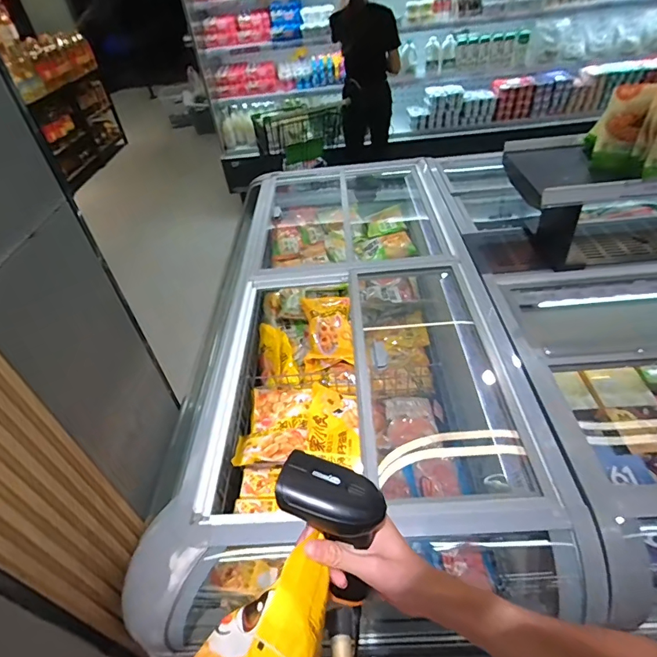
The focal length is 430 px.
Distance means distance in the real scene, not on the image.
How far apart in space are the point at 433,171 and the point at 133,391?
1.451 m

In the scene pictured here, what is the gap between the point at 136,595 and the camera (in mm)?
754

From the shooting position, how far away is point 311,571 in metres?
0.380

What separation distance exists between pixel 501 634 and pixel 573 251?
1203 millimetres

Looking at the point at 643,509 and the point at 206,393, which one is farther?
the point at 206,393

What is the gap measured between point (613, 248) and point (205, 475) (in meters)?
1.353

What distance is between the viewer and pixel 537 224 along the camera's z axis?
1377 millimetres

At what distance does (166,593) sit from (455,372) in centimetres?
92.3

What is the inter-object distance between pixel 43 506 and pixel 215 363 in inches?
21.50

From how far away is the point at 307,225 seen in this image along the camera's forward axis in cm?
207.8

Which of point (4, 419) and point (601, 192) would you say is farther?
point (601, 192)

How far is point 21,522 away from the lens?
0.603 m

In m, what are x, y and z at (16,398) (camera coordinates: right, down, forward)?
(-0.442, 0.099, 0.613)

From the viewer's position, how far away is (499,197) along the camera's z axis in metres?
2.378

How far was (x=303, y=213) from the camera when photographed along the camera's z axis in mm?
2081

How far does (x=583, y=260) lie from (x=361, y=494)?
48.22 inches

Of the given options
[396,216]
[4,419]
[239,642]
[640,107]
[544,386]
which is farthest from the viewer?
[396,216]

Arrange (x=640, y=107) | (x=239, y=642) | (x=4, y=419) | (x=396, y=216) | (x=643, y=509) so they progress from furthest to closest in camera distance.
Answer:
(x=396, y=216) > (x=640, y=107) > (x=643, y=509) > (x=4, y=419) > (x=239, y=642)

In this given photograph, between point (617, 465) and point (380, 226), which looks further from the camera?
point (380, 226)

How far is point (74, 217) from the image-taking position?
797mm

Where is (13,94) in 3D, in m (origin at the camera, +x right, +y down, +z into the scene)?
(-0.490, -0.364, 0.679)

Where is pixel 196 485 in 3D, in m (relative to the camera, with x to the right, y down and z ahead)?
(-0.253, 0.300, 0.827)

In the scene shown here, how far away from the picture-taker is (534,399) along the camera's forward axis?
0.879m
